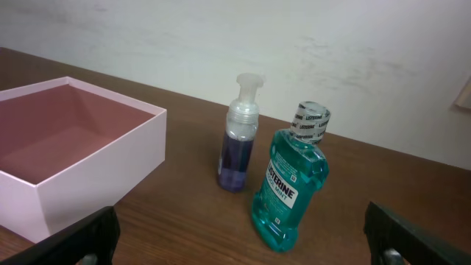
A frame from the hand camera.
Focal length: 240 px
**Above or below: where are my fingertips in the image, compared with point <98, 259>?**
Above.

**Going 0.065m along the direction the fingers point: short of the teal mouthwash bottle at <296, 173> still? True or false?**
True.

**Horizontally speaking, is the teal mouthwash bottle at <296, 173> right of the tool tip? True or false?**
True.

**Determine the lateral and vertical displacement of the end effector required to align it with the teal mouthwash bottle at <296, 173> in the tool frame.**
0.061m to the right, 0.061m down.

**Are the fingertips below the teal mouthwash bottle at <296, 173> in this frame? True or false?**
True.

